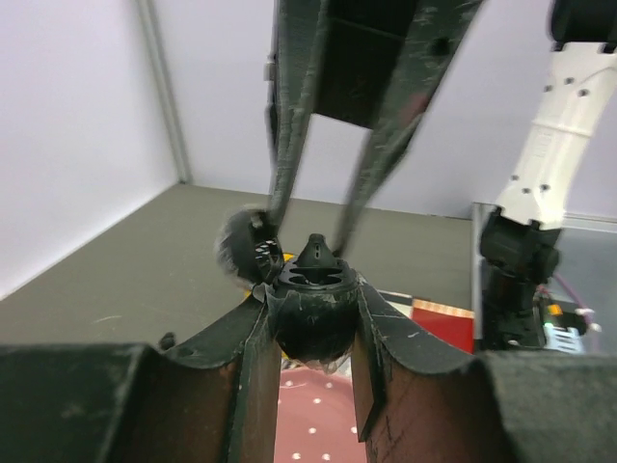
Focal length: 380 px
How far back from the lens is point 487,257?
(A) 486 mm
(B) 855 mm
Answer:
(A) 486 mm
closer one? point 87,320 / point 322,252
(A) point 322,252
(B) point 87,320
Answer:
(A) point 322,252
how much behind point 549,286 is point 442,249
(A) 252 mm
(B) 52 mm
(C) 149 mm
(D) 88 mm
Answer:
(D) 88 mm
Could you check which is nearer to the camera, point 121,42 or point 430,30?
(A) point 121,42
(B) point 430,30
Answer:
(B) point 430,30
